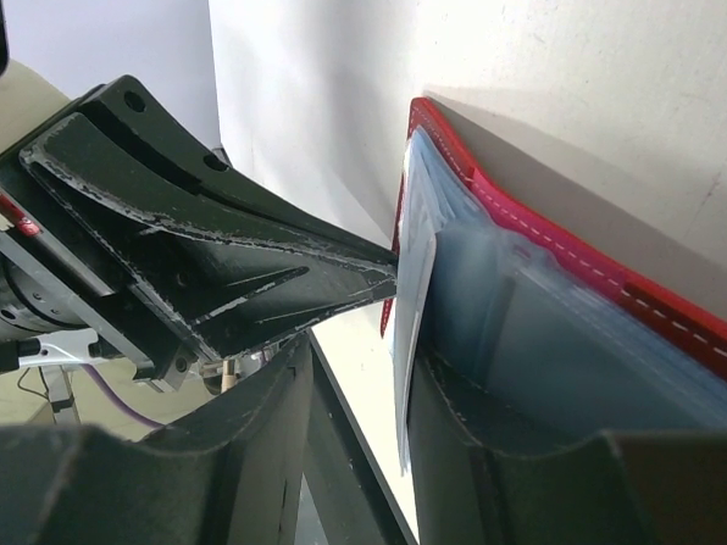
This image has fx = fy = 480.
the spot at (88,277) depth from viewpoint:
159 mm
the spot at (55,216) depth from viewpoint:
151 mm
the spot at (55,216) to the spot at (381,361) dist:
140 mm
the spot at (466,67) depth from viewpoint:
129 mm
